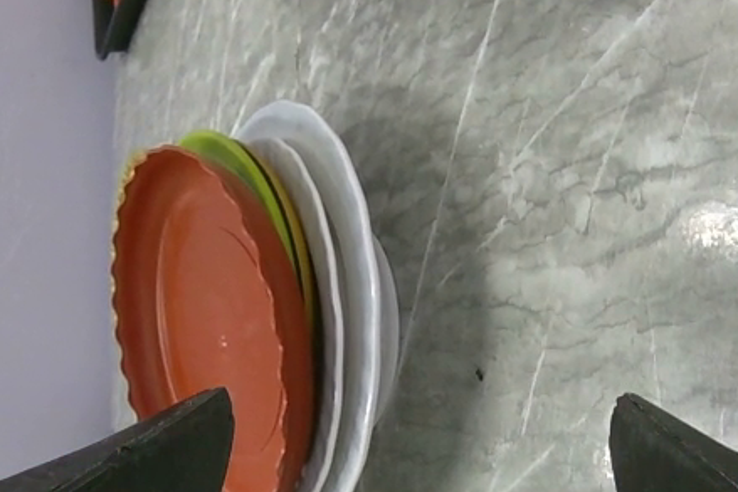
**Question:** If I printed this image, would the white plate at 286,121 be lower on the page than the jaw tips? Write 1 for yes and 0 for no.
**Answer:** 0.

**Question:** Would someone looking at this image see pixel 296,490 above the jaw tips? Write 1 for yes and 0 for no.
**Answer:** 0.

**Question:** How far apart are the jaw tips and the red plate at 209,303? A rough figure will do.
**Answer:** It's 0.19 metres.

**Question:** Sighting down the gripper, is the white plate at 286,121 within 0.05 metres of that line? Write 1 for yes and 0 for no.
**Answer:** 0

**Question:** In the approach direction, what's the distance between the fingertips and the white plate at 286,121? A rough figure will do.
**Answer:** 0.17 metres along the approach axis.

